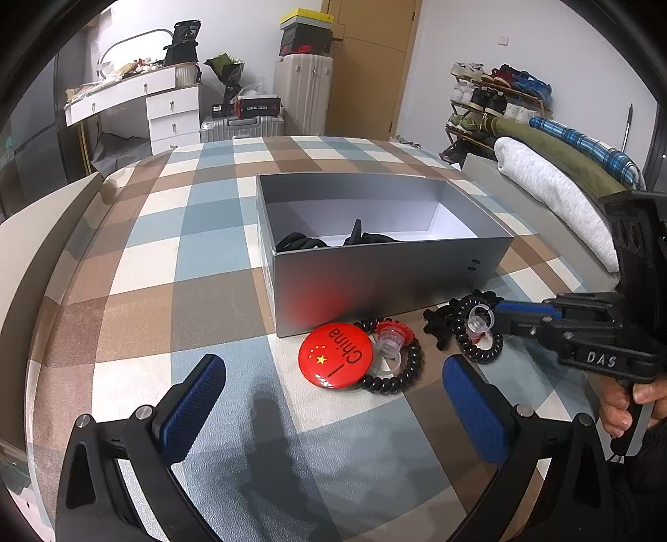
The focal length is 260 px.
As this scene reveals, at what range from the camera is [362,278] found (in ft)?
0.45

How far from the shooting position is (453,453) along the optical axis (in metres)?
0.11

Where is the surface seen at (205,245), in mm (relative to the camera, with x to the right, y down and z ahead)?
(-112, -35, 203)

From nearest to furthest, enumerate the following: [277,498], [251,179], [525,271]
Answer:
[277,498], [525,271], [251,179]

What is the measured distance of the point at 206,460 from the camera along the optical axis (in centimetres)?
9.3

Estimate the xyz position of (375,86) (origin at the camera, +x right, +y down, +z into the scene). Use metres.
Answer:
(0.369, -1.744, 1.741)

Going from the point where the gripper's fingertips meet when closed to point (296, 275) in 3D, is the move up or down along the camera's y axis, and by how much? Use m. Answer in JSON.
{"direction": "up", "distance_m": 0.039}

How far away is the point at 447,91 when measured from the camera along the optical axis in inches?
56.79

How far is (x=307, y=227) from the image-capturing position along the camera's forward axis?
21.4 centimetres

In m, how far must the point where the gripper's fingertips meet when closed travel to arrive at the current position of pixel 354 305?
0.03

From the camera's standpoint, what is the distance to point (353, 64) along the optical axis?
1538 millimetres

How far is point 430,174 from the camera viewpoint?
16.96 inches

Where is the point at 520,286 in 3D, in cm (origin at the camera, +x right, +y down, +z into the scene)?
(20.5, 0.2, 22.8)

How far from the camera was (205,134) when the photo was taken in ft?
3.50

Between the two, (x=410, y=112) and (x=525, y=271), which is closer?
(x=525, y=271)

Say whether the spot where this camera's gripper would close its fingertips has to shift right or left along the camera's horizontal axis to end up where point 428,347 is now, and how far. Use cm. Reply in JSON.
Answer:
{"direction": "right", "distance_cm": 6.4}

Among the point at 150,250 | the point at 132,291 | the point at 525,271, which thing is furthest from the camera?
the point at 525,271

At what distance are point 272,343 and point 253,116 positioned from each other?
1411 mm

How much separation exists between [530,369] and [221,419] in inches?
8.66

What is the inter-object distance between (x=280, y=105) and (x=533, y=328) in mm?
1608

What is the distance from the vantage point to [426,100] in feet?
5.47

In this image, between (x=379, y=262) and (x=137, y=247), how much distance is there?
0.22 metres

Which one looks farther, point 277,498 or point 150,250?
point 150,250

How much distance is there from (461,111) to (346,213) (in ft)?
6.01

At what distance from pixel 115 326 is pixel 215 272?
9.1cm

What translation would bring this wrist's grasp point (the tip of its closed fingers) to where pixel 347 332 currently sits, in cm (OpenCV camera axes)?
(0.9, -0.7, 1.5)
